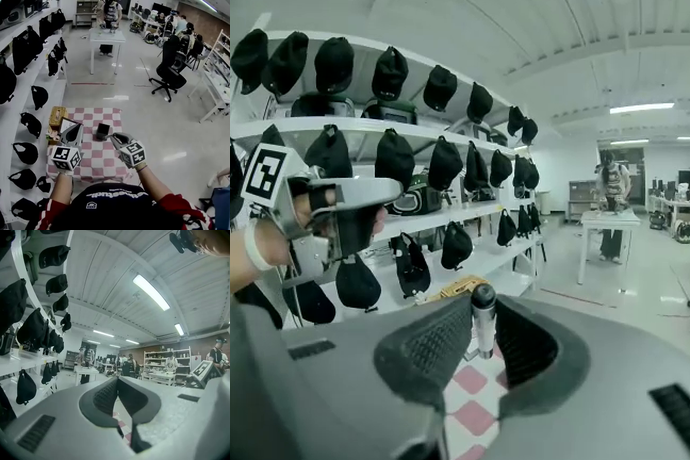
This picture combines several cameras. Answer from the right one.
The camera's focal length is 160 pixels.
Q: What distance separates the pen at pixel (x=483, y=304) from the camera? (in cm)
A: 10.3 centimetres
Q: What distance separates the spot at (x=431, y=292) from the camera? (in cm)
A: 80.5 centimetres
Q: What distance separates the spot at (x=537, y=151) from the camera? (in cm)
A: 418.3 centimetres
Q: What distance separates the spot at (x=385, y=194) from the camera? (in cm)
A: 18.1 centimetres
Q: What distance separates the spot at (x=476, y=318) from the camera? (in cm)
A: 10.7 centimetres
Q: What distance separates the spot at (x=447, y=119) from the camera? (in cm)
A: 130.2 centimetres
